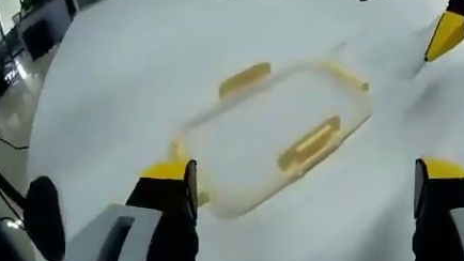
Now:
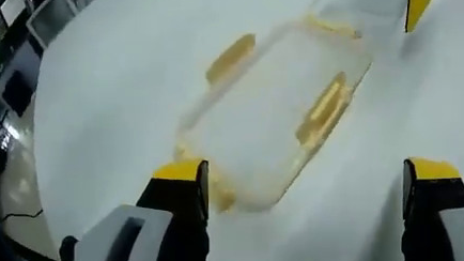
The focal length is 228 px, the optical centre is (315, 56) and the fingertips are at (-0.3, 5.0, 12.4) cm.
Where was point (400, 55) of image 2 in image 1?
[402, 113]
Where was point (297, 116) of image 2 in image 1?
[285, 144]
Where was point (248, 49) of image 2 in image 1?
[262, 75]
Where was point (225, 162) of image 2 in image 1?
[209, 167]
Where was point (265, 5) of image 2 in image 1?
[290, 39]
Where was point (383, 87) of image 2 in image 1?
[376, 137]
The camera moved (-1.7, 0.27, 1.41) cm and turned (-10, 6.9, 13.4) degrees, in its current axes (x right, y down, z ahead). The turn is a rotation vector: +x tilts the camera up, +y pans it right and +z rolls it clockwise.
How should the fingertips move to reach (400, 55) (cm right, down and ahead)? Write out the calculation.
Match in image 1: (402, 113)
Lens distortion: too large to triangulate
Depth ≈ 21.0 cm
Right of the camera ≈ 8.2 cm
Down from the camera ≈ -0.1 cm
Offset = (right, down, depth) - fingertips = (8.2, -0.1, 21.0) - (-0.3, 5.0, 12.4) = (8.5, -5.1, 8.6) cm
If I closed now, would that point be between the fingertips? no
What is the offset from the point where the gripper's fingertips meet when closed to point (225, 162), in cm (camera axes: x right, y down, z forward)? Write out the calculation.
Match in image 1: (209, 167)
Lens distortion: large, but it mostly cancels out here
Corrected for the turn = (209, 167) rotated by (10, -6.9, -13.4) degrees = (208, 150)
Disparity in x = 208 - 225 = -17 px
Pixels from centre = 208 - 315 = -107 px
Depth = (focal length * move right - pixels from centre * move ahead) / disparity = (228 * (-1.7) - (-107) * 1.41) / (-17) = (-387.6 - (-150.87)) / (-17) = -236.73 / (-17) = 13.9 cm
Right of the camera ≈ -6.4 cm
Down from the camera ≈ 7.5 cm
Offset = (right, down, depth) - fingertips = (-6.4, 7.5, 13.9) - (-0.3, 5.0, 12.4) = (-6.1, 2.5, 1.5) cm
If I closed now, would that point be between the fingertips? no
